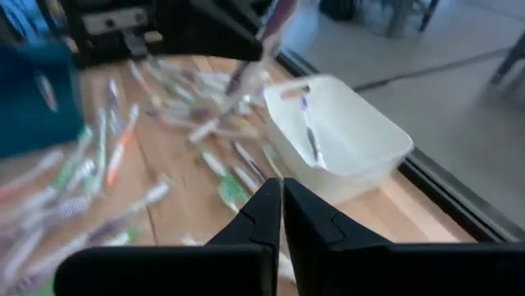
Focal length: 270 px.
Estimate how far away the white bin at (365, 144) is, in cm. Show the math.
Real span ~ 20.8 cm
Opposite edges: (268, 88), (381, 180)
Apparent span = sqrt((381 - 268)**2 + (180 - 88)**2) = 146 px
Depth = focal length * real span / apparent span = 270 * 20.8 / 146 = 38.5 cm
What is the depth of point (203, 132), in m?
0.43
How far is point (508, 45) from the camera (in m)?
2.81
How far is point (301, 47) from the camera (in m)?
2.66
